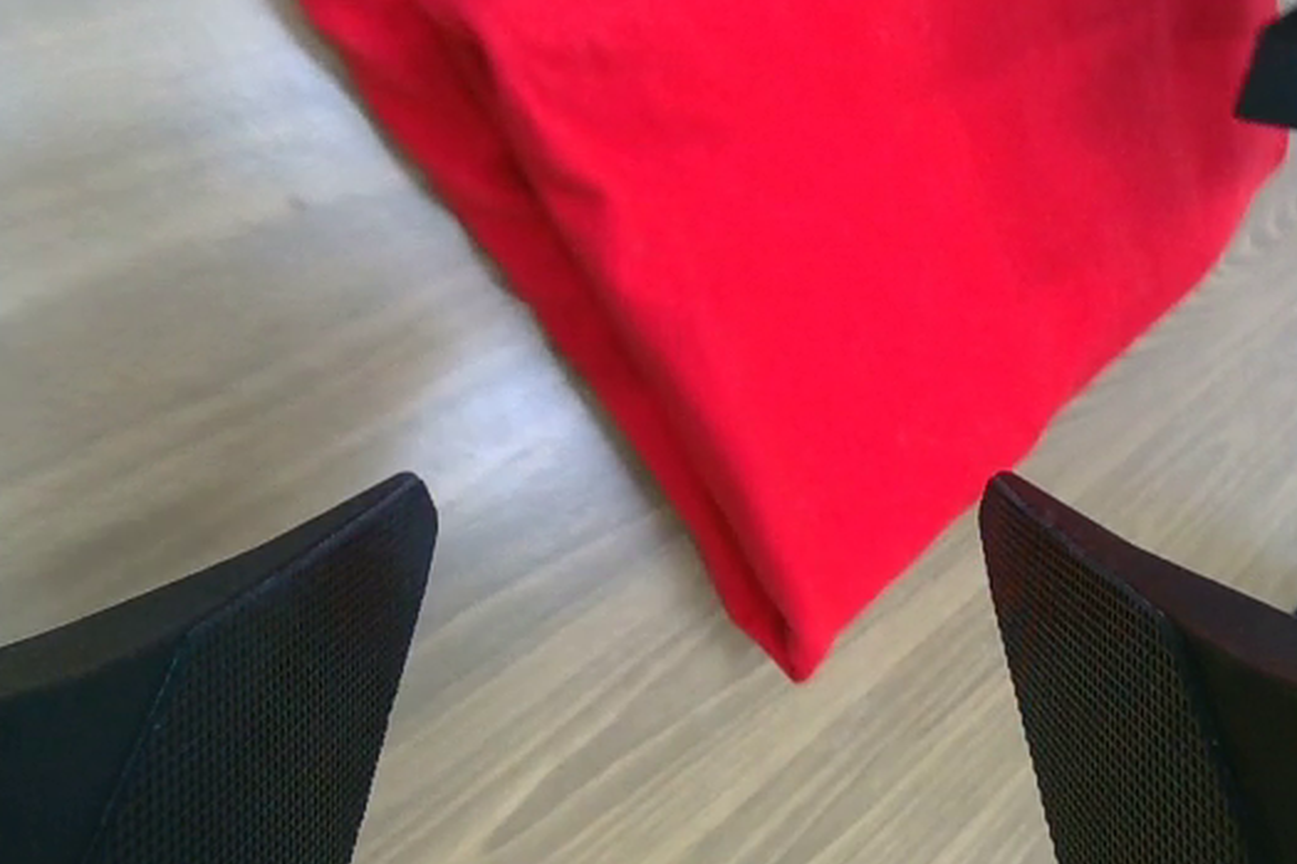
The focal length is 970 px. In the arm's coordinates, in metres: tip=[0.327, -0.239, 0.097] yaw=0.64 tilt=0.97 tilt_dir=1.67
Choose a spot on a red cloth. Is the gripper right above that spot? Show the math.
Red cloth: pixel (820, 87)
Spot straight below the gripper: (496, 434)
Gap right in the image ≈ 0.074 m
Gap up in the image ≈ 0.079 m
Image right, in the arm's axes = (cos(yaw), sin(yaw)) = (cos(0.64), sin(0.64)) = (0.802, 0.597)
Image up, in the arm's axes = (-sin(yaw), cos(yaw)) = (-0.597, 0.802)
Move = gap right × image right + gap up × image up = 0.074 × (0.802, 0.597) + 0.079 × (-0.597, 0.802) = (0.012, 0.108) m
Goal = tip + move = (0.327, -0.239) + (0.012, 0.108) = (0.339, -0.131) m
Distance to move = √(0.012² + 0.108²) = 0.109 m
Lined up (within 0.02 m)? 0.109 ≥ 0.02, so no
